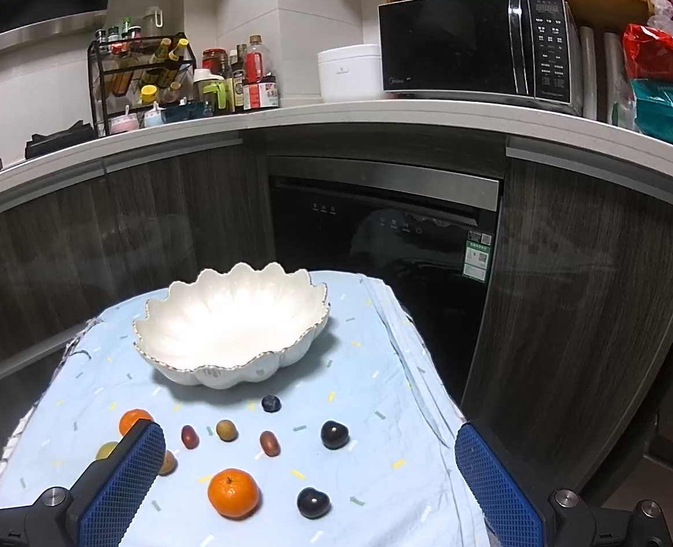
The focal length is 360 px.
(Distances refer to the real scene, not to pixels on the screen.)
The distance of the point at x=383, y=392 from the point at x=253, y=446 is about 164 millimeters.
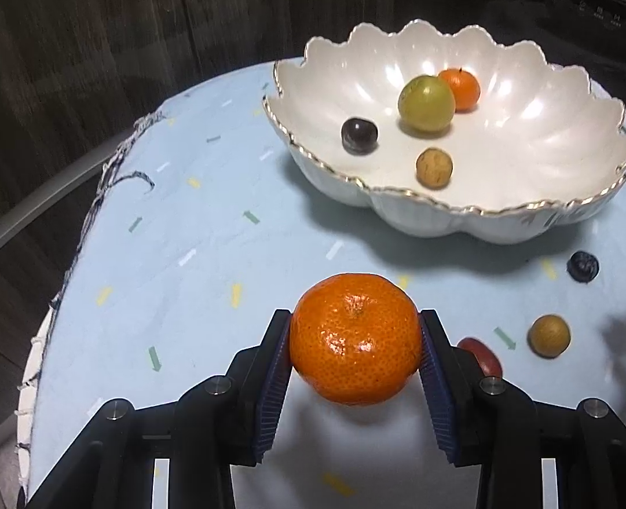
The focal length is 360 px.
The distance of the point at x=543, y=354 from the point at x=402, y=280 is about 91 millimeters.
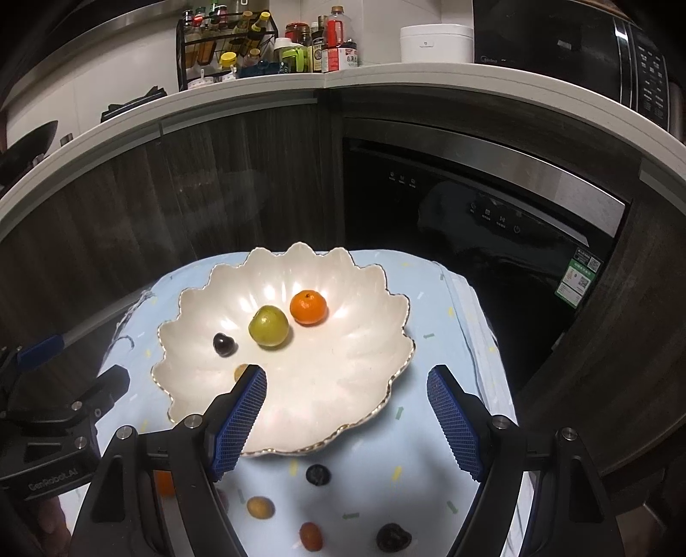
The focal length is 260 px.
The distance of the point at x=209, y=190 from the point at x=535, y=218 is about 605 millimeters.
